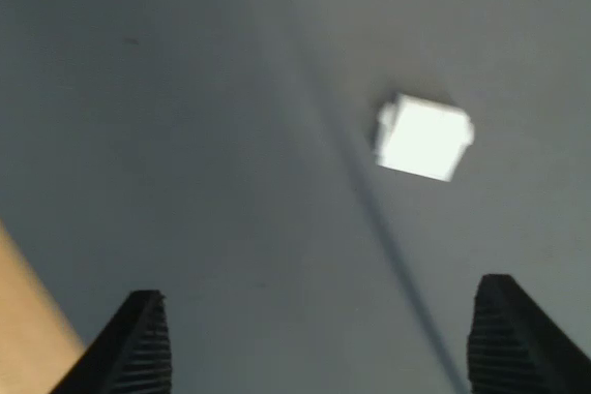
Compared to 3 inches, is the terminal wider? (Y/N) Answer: N
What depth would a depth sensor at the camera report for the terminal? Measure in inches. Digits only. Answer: 8.5
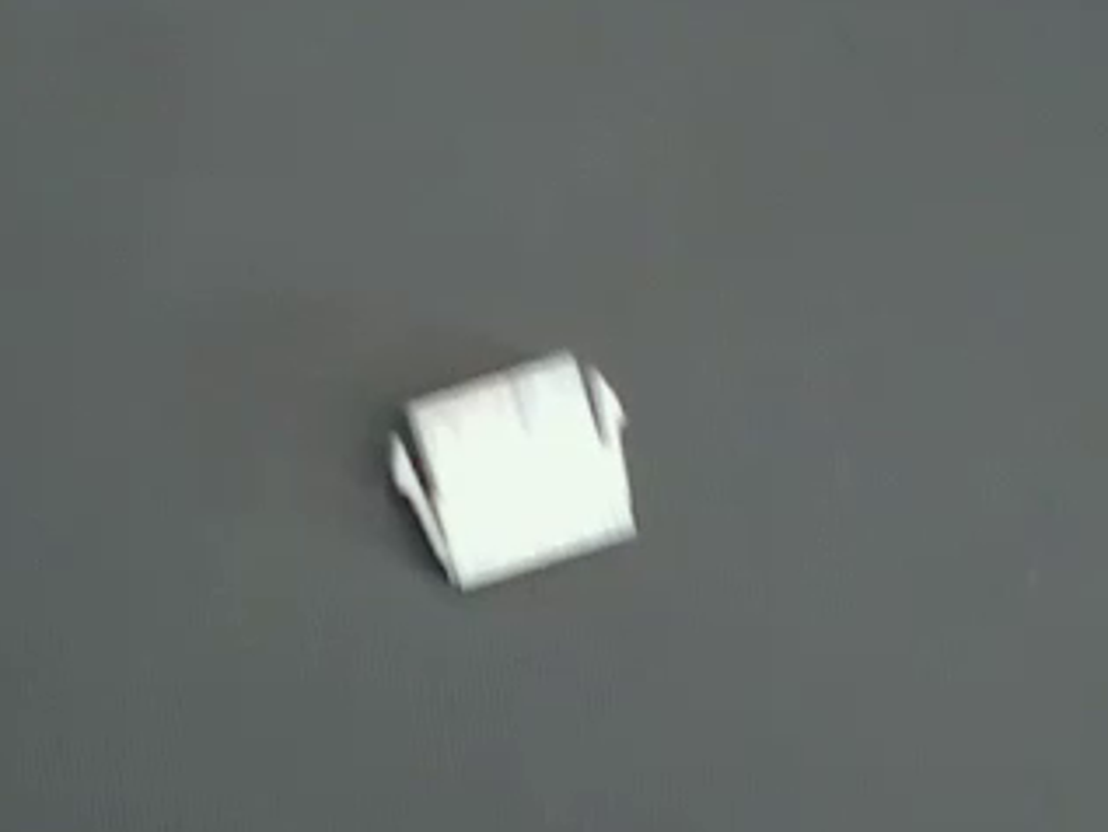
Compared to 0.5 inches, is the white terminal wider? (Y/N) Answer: Y
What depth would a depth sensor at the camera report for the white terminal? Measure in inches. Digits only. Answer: 10.9
